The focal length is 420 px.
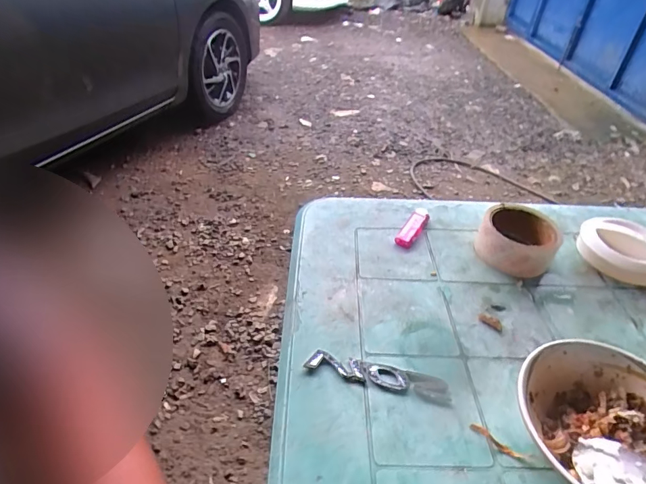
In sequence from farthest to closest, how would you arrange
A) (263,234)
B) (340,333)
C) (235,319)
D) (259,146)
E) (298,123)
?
(298,123) > (259,146) > (263,234) > (235,319) > (340,333)

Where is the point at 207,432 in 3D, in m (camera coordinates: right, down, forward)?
(-0.286, 0.469, 1.044)

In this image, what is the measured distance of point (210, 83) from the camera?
220.5cm

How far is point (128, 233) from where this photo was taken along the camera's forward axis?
159.8cm

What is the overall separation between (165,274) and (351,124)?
1.502 m

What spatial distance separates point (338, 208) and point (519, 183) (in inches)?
69.53

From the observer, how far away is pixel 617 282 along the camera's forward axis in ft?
1.745

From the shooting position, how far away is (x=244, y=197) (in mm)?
1788

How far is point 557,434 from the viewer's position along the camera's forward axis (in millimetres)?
352

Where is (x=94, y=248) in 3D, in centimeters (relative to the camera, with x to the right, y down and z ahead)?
(-84.2, 2.2, 155.2)

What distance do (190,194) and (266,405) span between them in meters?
1.004

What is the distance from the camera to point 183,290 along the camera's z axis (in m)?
1.395

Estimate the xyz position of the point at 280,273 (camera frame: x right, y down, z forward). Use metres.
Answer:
(-0.148, 0.111, 1.473)

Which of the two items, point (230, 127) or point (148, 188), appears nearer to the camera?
point (148, 188)

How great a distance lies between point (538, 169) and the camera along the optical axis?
7.256ft

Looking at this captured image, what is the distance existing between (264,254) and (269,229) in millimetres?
149

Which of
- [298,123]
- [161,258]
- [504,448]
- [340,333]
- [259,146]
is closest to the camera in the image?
[504,448]

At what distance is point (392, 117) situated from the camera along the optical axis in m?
2.740

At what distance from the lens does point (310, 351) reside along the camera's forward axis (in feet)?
1.376

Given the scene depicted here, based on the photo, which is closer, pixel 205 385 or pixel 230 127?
pixel 205 385

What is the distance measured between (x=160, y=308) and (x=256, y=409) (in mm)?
472

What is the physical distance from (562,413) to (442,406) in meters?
0.102

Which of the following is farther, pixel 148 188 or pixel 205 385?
pixel 148 188
